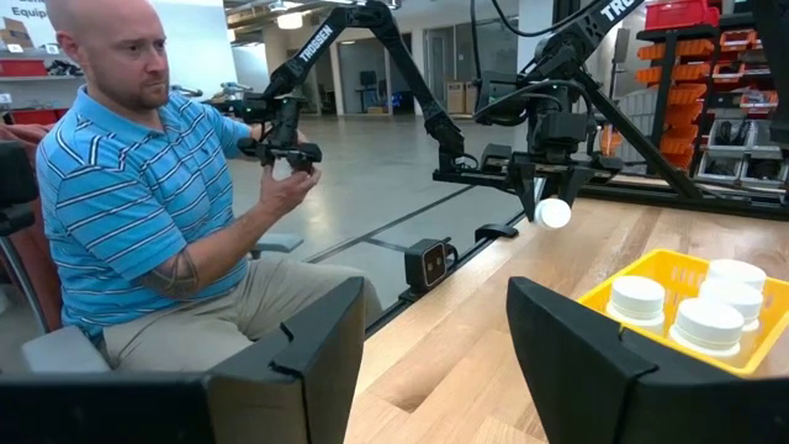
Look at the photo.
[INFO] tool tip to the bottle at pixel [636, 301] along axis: 6.4 inches
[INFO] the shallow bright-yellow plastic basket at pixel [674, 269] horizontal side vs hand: right
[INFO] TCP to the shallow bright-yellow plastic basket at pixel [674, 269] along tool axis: 9.9 inches
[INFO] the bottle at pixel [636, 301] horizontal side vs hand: right
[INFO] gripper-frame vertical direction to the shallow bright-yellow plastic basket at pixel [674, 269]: down
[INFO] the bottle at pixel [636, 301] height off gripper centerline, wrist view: 4.1 inches down
